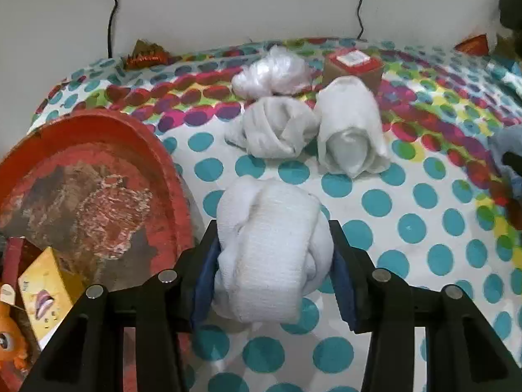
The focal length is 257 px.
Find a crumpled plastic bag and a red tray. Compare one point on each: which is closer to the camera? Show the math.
Crumpled plastic bag: pixel (271, 73), depth ~ 23.5 cm
Red tray: pixel (168, 162), depth ~ 16.3 cm
Depths: 16.3 < 23.5
Closer: red tray
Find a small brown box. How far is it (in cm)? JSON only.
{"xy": [353, 69], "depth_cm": 21.9}
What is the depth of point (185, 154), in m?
0.216
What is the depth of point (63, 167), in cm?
21.1
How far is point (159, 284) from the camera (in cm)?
6.9
